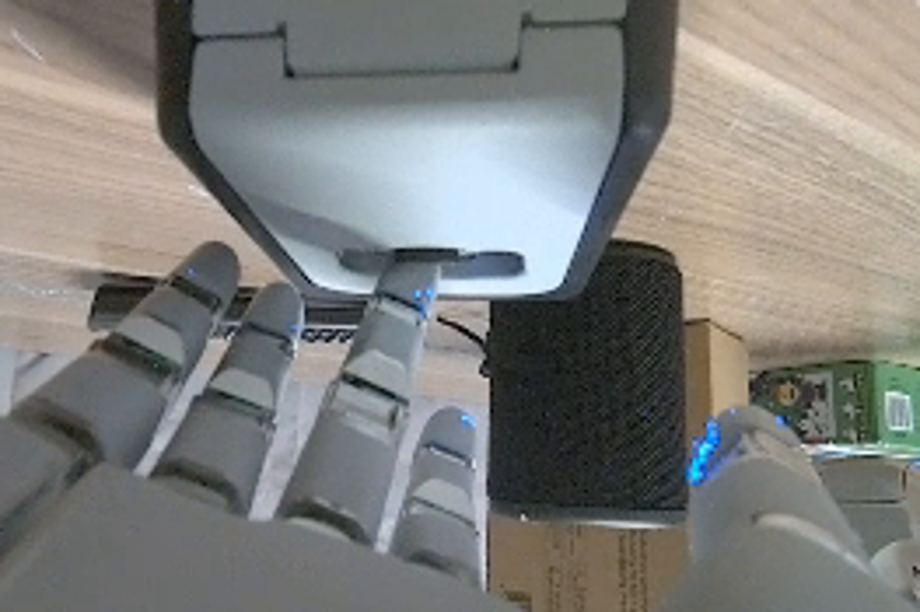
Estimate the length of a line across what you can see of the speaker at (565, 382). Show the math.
Real size: about 7.4 cm
Edge pixels: (491, 382), (683, 382)
Apparent size = 683 - 491 = 192 px
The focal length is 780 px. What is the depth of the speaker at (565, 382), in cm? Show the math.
Depth = focal length * real size / apparent size = 780 * 7.4 / 192 = 30.1 cm
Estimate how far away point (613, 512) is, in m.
0.289
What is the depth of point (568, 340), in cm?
30.4
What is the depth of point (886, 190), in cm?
24.4
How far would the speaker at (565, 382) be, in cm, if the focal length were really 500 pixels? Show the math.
Depth = focal length * real size / apparent size = 500 * 7.4 / 192 = 19.3 cm
